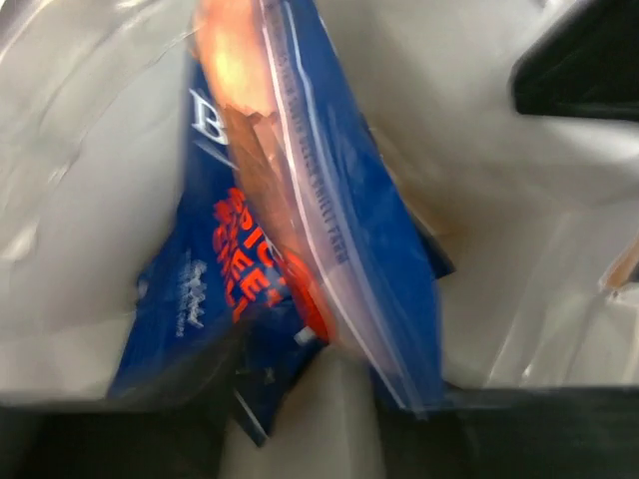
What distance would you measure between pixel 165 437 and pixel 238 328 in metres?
0.060

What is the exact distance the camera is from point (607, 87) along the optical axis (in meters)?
0.088

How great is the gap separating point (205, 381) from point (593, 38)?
0.374 feet

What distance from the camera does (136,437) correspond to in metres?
0.056

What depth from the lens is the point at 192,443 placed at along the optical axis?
81mm

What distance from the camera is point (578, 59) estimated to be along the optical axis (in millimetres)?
87

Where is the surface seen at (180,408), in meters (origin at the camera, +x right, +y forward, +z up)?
(-0.028, 0.074, -0.032)

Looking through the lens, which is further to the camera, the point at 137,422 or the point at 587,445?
the point at 137,422

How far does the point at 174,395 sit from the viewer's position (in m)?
0.071

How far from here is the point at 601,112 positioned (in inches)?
3.62

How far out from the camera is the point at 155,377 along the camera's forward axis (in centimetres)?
8.1

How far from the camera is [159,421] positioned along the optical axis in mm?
64

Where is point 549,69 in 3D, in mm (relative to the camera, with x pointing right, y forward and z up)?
(53, 91, 41)

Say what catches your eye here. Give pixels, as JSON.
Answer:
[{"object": "dark blue chip packet", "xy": [349, 221]}]

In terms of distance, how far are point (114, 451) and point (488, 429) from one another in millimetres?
48

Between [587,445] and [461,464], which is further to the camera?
[461,464]
